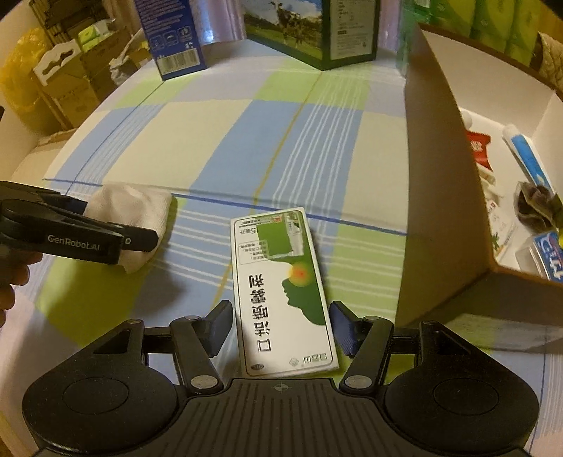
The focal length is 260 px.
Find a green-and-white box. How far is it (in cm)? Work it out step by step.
Pixel: (283, 295)
Edges: (234, 303), (322, 287)
Size in the image = sqrt((322 - 234)**2 + (303 - 287)**2) = 89 px
Physical size ~ 4.9 cm
Distance from the camera = focal length * physical size / size in the image = 260 * 4.9 / 89 = 14.3 cm
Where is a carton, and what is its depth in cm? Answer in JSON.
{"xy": [443, 197], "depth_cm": 12.1}
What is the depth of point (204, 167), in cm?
26.1
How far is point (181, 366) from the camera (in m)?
0.064
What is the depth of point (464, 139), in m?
0.093
